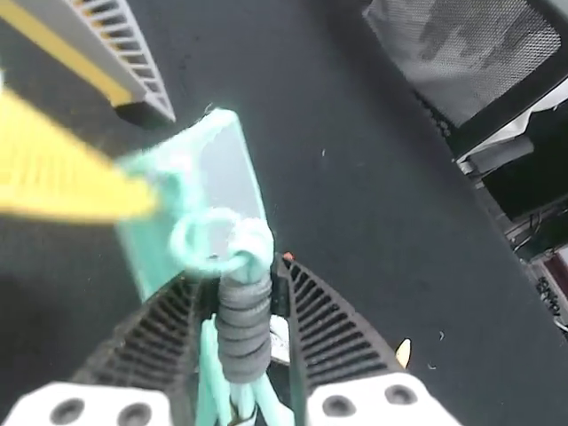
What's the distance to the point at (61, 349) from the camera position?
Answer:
263 millimeters
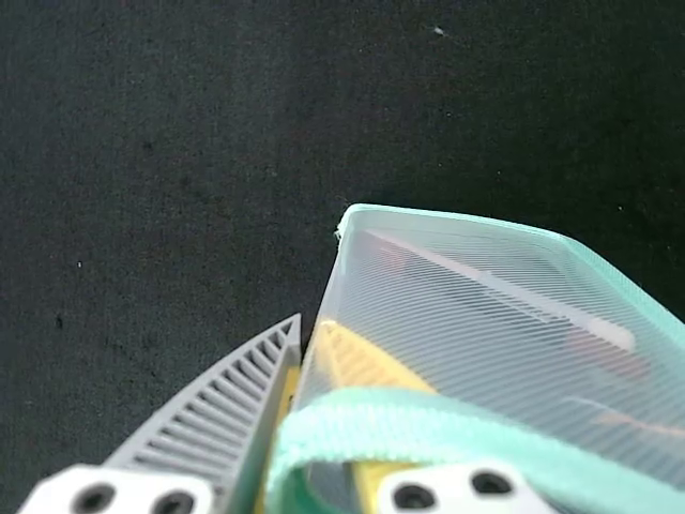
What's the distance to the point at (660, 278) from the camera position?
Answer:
238 millimeters
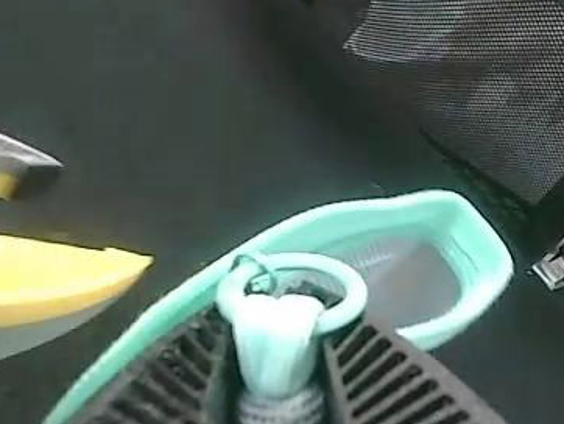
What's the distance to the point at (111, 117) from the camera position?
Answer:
474 millimeters
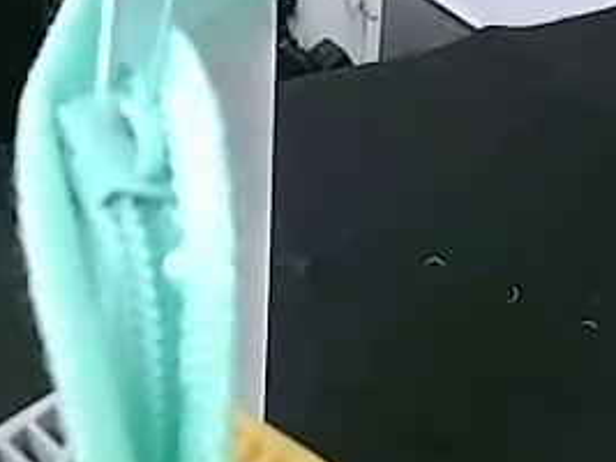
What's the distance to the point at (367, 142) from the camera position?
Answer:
431 millimeters
